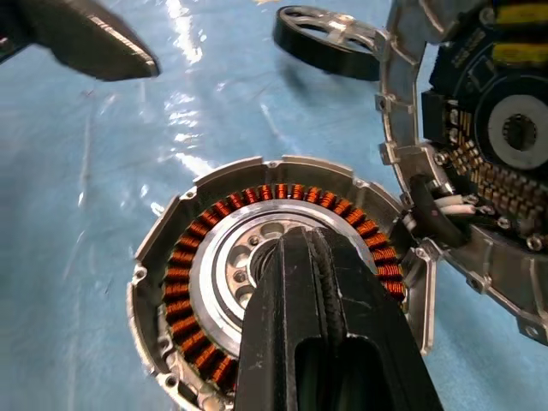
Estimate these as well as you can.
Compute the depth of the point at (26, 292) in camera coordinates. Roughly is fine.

141 millimeters

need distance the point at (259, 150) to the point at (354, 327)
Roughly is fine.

140 millimeters

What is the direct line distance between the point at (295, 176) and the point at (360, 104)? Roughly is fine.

107 millimeters

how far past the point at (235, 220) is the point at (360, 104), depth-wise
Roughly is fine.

93 millimeters

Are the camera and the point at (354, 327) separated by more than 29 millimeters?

yes

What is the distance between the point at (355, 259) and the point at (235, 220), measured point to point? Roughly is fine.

51 millimeters

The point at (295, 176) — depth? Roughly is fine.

130 millimeters

